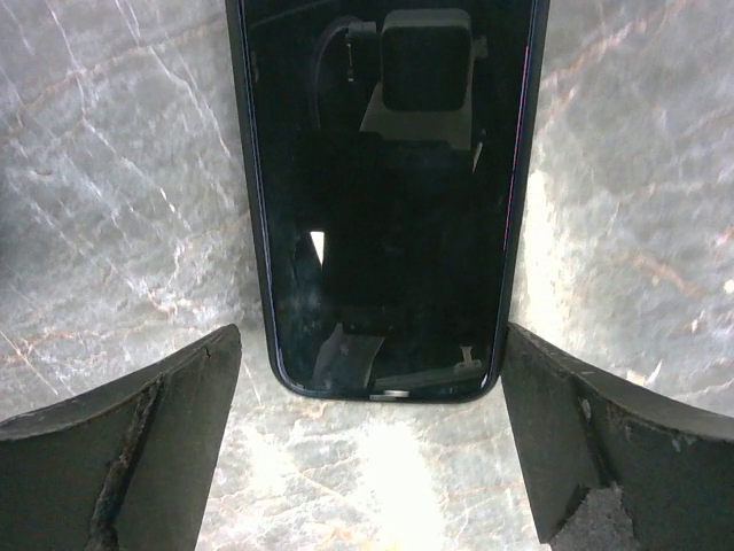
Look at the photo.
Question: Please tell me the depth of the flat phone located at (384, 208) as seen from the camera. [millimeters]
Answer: 127 millimeters

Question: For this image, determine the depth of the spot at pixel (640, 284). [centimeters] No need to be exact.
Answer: 14 centimeters

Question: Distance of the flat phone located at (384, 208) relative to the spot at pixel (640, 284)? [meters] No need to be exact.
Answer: 0.09 meters

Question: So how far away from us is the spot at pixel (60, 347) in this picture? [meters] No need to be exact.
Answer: 0.17 meters

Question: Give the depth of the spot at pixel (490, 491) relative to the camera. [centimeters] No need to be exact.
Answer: 18 centimeters

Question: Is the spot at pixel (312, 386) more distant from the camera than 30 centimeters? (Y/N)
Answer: N

